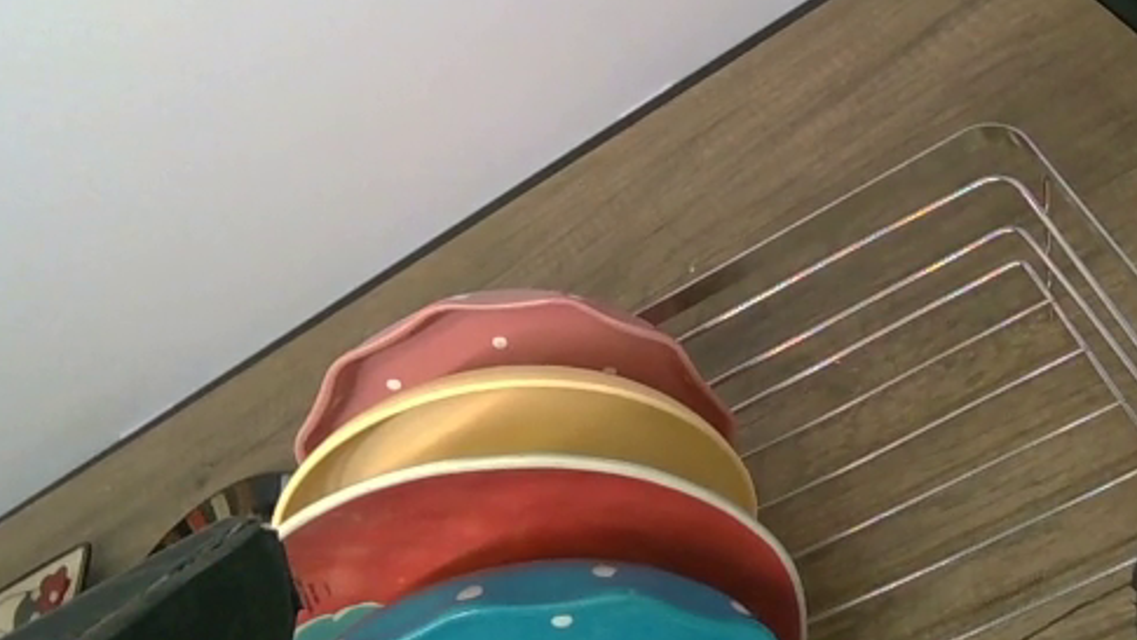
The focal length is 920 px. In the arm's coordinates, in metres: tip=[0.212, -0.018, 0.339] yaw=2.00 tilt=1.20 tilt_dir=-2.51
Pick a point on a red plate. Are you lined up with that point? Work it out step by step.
Red plate: pixel (406, 530)
Going straight down, the gripper lands: below the picture
Offset right in the picture ≈ -0.178 m
Offset up in the picture ≈ 0.088 m
Picture right, in the arm's axes = (cos(yaw), sin(yaw)) = (cos(2.00), sin(2.00)) = (-0.416, 0.909)
Picture up, in the arm's axes = (-sin(yaw), cos(yaw)) = (-0.909, -0.416)
Move = offset right * picture right + offset up * picture up = -0.178 * (-0.416, 0.909) + 0.088 * (-0.909, -0.416) = (-0.006, -0.198) m
Goal = tip + move = (0.212, -0.018) + (-0.006, -0.198) = (0.206, -0.216) m
Length of the move = sqrt((-0.006)^2 + (-0.198)^2) = 0.198 m
Lined up (within 0.02 m)? 0.198 >= 0.02, so no
